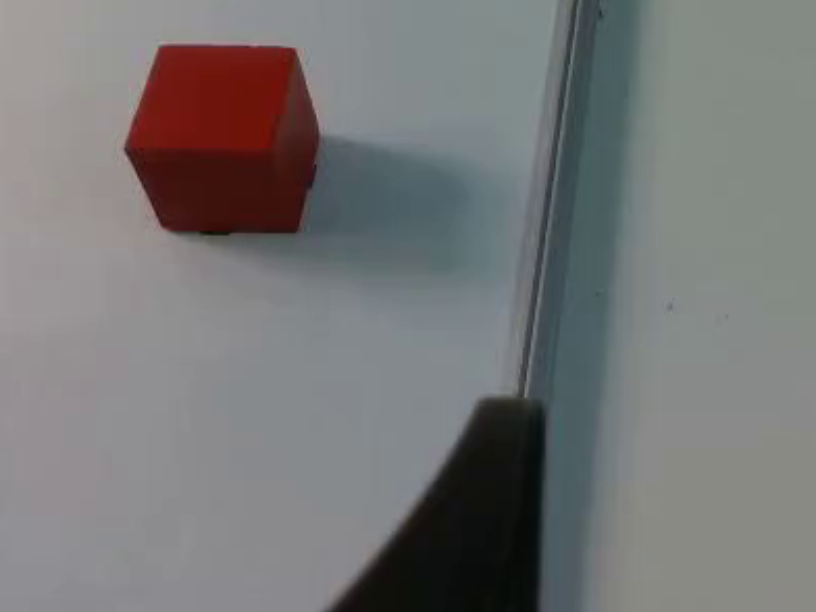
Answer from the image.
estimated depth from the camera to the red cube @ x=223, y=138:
0.432 metres
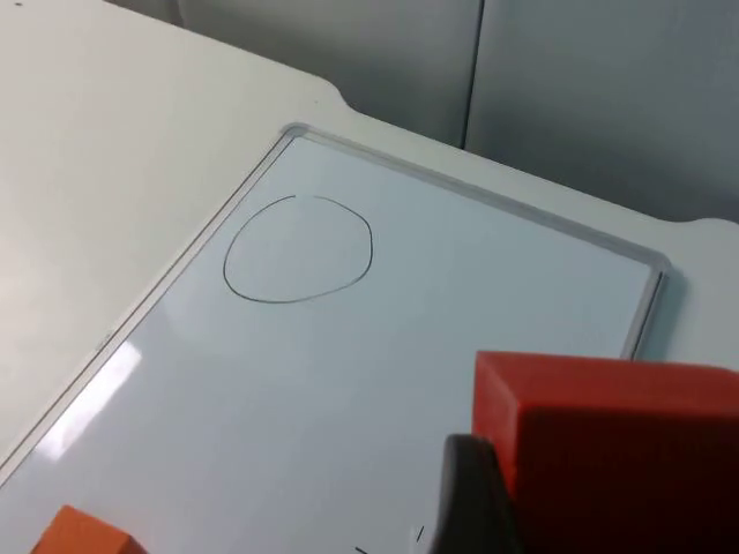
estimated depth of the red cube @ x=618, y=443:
0.095 metres
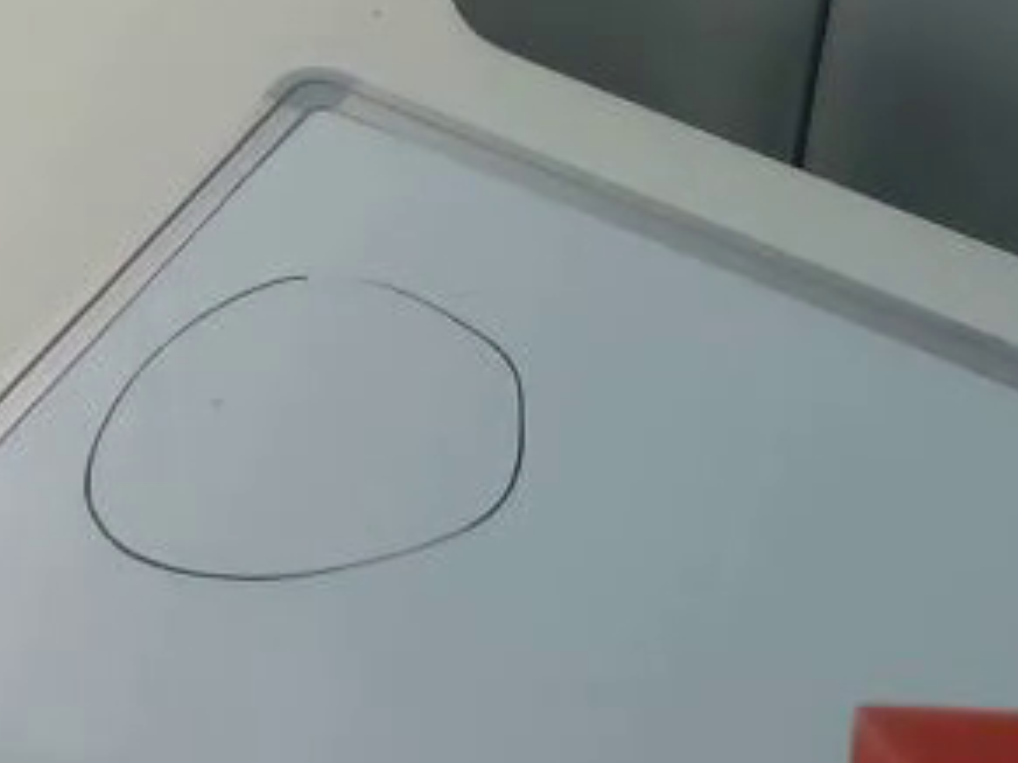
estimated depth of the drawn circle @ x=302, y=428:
0.652 metres
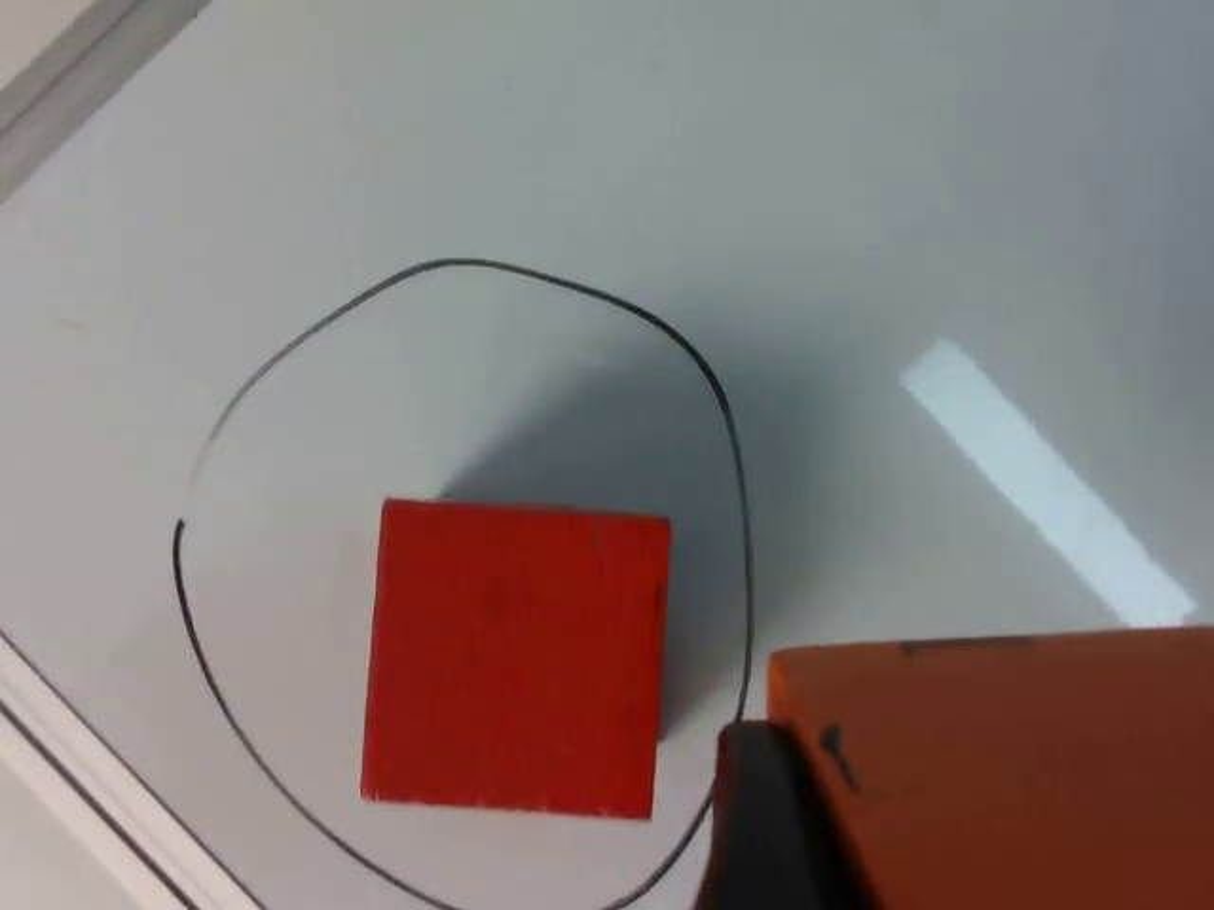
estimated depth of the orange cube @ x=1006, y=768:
0.111 metres
